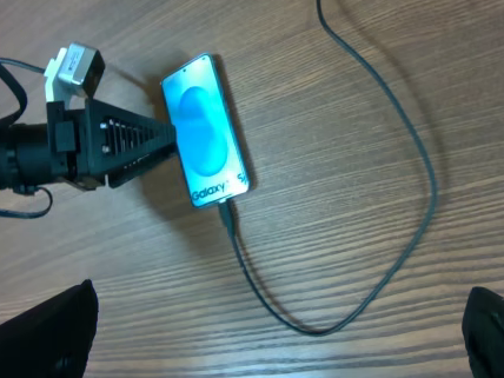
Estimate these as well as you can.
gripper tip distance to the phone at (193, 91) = 32.6 cm.
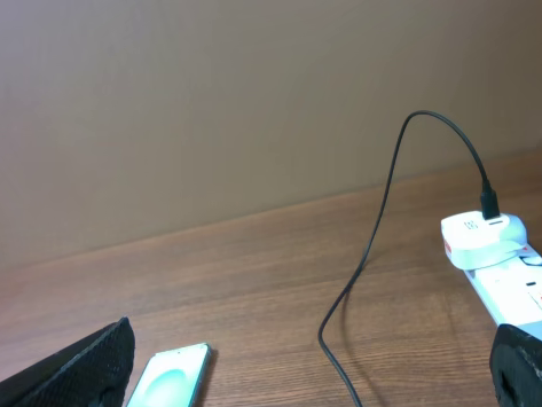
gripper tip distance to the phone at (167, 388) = 30.8 cm.
